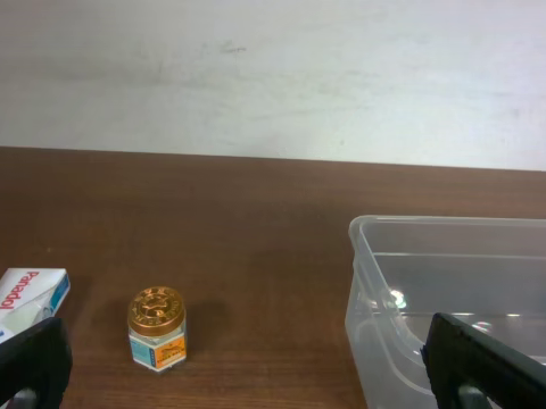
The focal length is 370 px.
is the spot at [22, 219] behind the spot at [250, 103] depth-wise no
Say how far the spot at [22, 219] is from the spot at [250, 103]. 359 millimeters
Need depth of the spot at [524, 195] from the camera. 572 millimeters
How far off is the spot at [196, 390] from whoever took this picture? 258 millimeters
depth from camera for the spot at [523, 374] 66 millimeters
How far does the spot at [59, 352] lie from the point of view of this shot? 88 millimeters
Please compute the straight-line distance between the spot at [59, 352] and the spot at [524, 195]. 650 millimeters
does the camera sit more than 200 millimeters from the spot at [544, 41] yes
